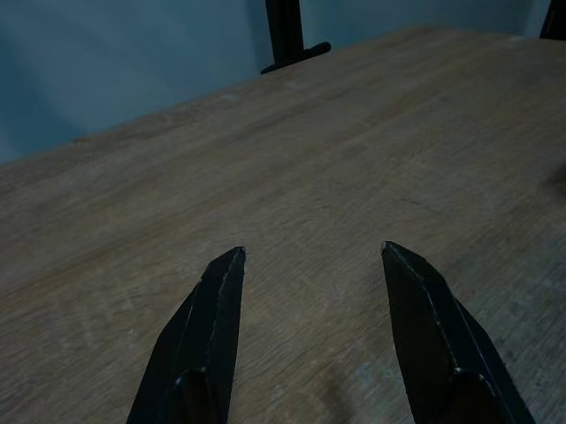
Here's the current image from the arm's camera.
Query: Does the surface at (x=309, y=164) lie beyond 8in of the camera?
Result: yes
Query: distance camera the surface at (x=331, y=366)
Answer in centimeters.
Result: 18.0
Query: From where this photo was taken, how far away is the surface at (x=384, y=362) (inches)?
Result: 7.0
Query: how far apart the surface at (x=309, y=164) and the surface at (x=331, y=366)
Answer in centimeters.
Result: 19.6
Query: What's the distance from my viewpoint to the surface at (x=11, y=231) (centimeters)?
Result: 30.0
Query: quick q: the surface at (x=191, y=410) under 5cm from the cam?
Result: no
